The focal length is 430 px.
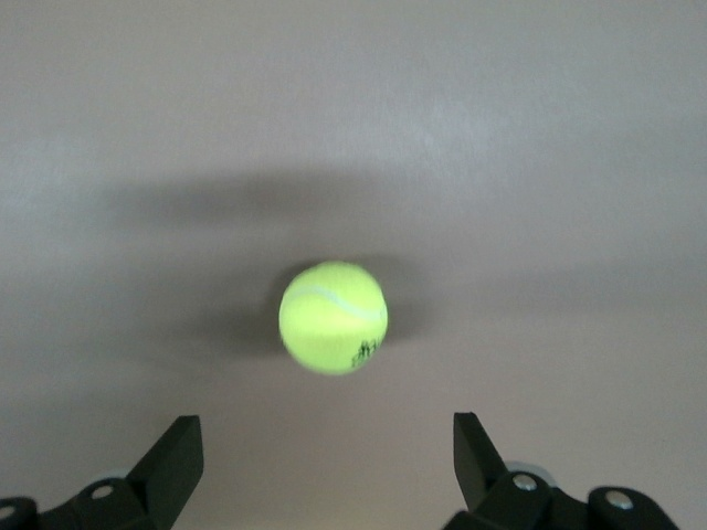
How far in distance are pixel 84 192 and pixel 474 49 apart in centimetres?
27.4

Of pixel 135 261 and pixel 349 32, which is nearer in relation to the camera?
pixel 349 32

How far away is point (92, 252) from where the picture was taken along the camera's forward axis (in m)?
0.294

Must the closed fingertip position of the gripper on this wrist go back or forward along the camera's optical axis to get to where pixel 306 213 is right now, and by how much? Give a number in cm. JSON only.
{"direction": "forward", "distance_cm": 12.8}

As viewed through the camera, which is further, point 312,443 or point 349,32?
point 312,443

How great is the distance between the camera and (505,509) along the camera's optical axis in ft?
0.310

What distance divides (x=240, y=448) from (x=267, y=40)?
29.1cm

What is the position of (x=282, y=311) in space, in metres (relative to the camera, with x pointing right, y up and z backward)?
(-0.046, -0.028, -0.266)

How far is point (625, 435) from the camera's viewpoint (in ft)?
1.089

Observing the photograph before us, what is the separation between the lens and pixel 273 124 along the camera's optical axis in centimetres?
27.9

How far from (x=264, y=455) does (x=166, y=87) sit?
272mm

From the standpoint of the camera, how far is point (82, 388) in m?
0.314

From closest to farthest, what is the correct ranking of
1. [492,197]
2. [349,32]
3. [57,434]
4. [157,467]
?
[157,467], [349,32], [492,197], [57,434]

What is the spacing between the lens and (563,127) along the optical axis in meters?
0.282

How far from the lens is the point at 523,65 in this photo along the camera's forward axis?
0.898 feet

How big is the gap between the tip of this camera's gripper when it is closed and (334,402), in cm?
16.3

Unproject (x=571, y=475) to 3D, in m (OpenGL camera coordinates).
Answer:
(0.172, -0.167, -0.339)

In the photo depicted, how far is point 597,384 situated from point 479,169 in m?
0.188

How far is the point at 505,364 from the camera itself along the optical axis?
0.318 meters

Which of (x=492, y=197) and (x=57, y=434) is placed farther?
(x=57, y=434)

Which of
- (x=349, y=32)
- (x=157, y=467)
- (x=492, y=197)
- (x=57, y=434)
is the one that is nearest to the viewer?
(x=157, y=467)

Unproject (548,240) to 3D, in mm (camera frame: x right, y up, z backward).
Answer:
(135, 19, -298)

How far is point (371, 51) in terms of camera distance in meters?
0.270

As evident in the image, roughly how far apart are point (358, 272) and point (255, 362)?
110mm

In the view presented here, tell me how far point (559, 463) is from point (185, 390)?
0.296 metres

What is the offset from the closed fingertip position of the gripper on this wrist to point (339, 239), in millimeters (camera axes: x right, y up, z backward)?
(-1, 79, -132)

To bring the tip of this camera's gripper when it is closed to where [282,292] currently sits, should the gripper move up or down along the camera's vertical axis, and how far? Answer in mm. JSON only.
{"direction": "up", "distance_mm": 42}
